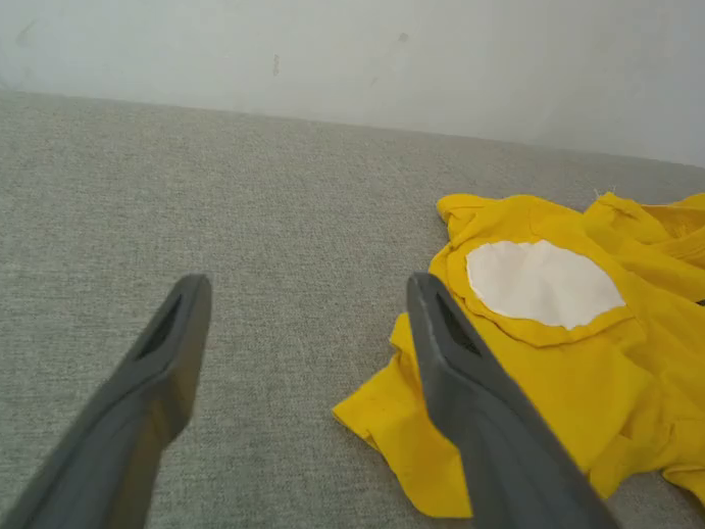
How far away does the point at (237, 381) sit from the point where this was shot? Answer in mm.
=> 191 mm
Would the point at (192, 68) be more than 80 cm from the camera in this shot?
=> nope
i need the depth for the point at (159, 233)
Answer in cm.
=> 23.8 cm
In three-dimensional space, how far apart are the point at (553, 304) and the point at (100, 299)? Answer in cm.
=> 19.4 cm
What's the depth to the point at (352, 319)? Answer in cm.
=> 22.7 cm
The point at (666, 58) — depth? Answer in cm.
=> 59.7 cm
